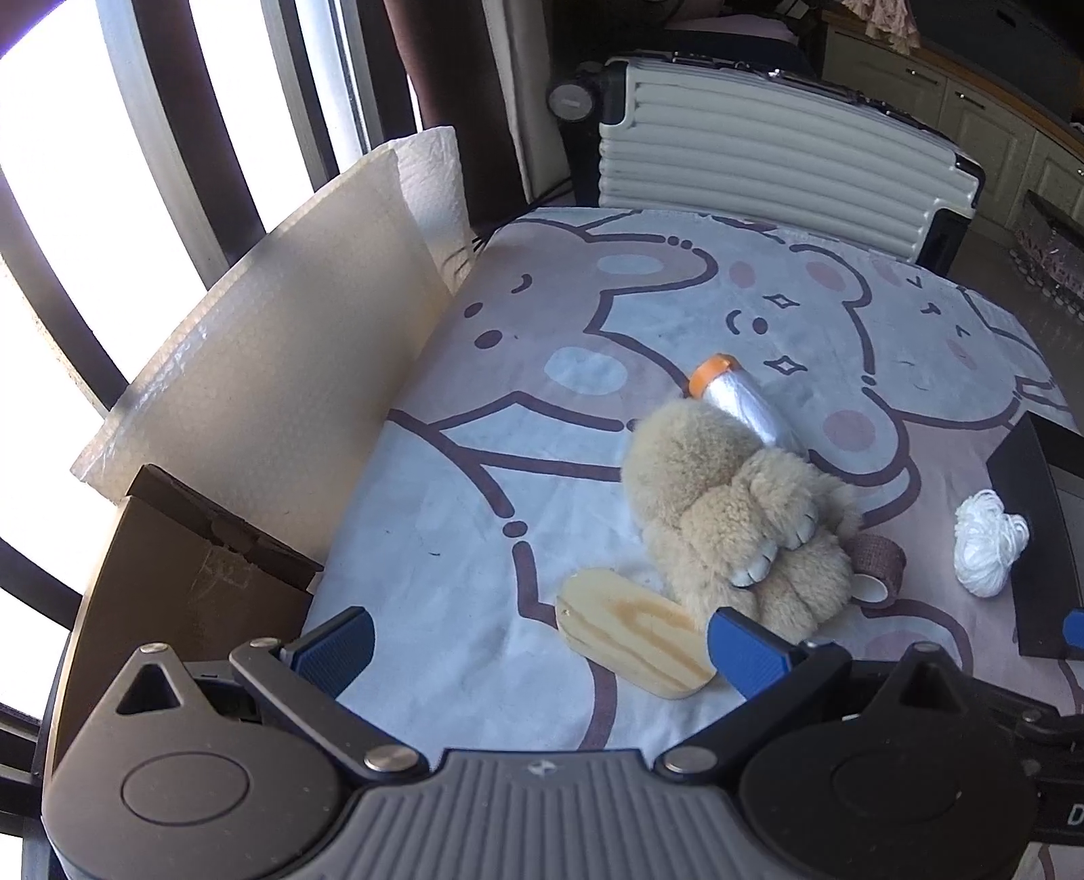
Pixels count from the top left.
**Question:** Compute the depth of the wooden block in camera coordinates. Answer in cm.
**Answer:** 24.9 cm.

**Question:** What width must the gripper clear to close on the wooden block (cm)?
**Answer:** 4.7 cm.

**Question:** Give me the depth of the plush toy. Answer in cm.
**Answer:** 22.6 cm.

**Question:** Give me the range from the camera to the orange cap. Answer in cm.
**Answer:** 32.2 cm.

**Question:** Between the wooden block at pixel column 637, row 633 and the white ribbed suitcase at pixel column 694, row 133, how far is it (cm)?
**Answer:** 51.3 cm.

